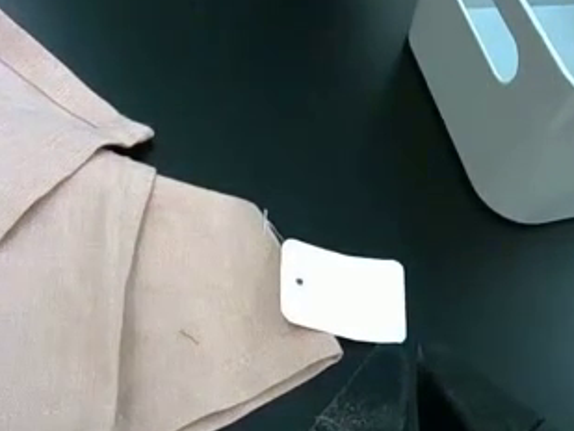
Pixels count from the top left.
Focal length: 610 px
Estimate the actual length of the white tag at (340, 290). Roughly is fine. 5 cm
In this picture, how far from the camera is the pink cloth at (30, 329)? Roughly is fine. 18 cm
